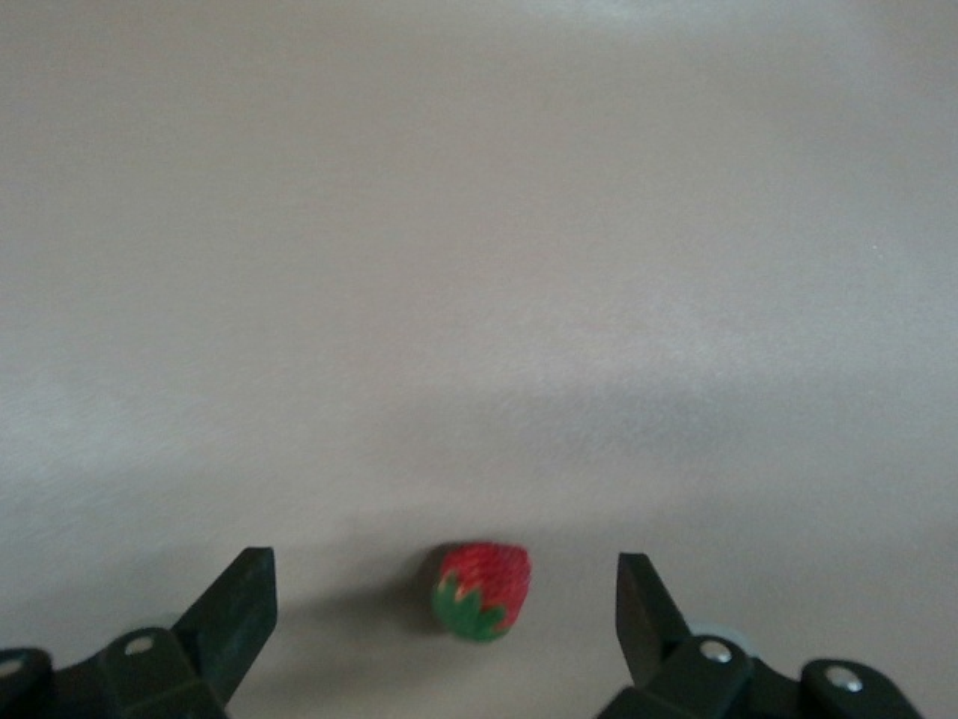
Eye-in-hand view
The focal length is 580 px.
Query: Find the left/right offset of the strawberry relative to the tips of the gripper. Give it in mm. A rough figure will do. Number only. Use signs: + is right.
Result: +10
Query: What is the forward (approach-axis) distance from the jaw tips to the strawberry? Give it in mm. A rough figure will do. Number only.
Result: 18
